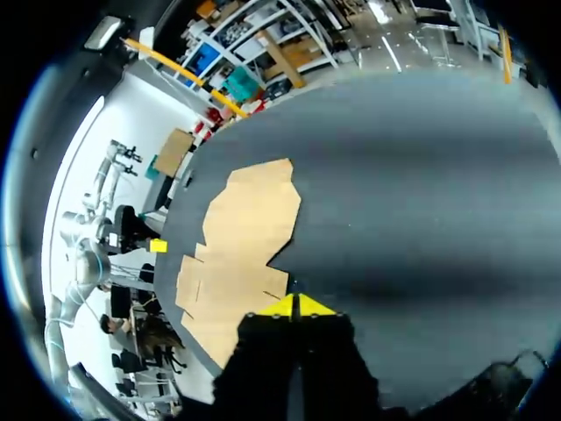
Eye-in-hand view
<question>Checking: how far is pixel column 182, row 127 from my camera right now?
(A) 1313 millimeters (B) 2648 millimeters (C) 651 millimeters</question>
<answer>(B) 2648 millimeters</answer>
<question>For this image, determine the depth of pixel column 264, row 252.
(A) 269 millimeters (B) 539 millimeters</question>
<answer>(A) 269 millimeters</answer>
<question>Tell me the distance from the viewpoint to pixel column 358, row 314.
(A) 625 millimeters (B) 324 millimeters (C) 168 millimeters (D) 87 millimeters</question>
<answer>(C) 168 millimeters</answer>
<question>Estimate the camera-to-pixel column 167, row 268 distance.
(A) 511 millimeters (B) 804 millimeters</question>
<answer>(A) 511 millimeters</answer>
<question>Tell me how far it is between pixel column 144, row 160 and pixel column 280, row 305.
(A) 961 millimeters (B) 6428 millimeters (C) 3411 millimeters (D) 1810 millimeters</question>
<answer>(C) 3411 millimeters</answer>
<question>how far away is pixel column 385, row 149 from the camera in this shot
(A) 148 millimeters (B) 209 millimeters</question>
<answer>(B) 209 millimeters</answer>
